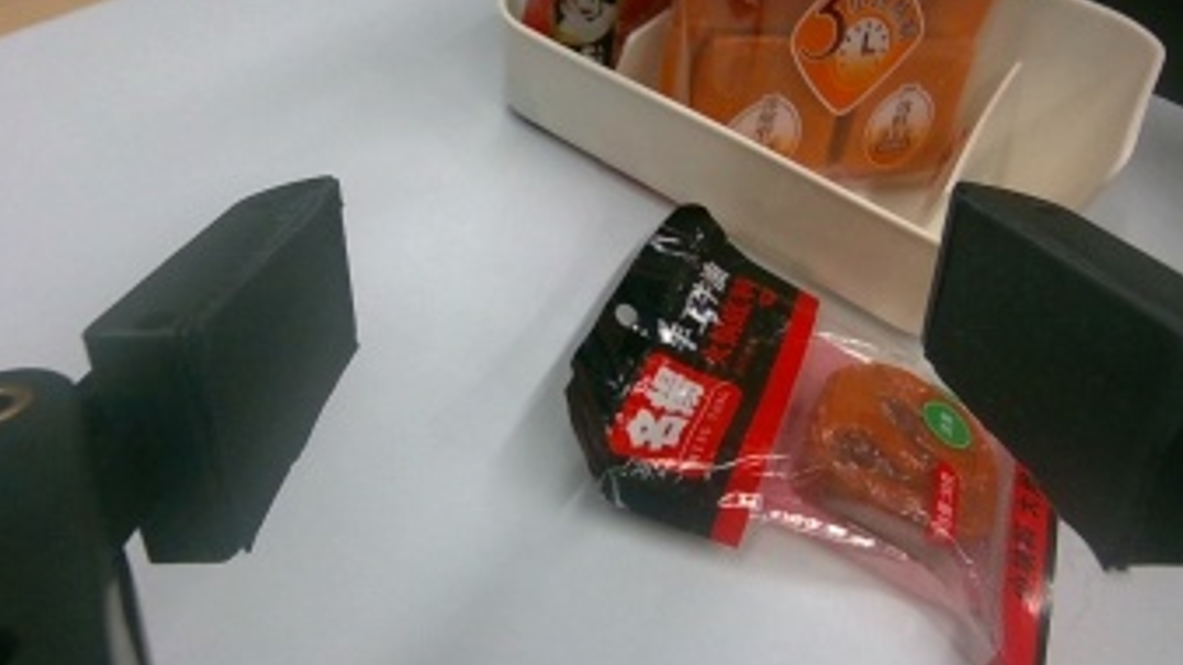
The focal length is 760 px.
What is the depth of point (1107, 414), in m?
0.075
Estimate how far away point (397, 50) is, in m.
0.363
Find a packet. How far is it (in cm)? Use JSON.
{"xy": [754, 421], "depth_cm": 23.1}
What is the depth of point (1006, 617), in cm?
20.5
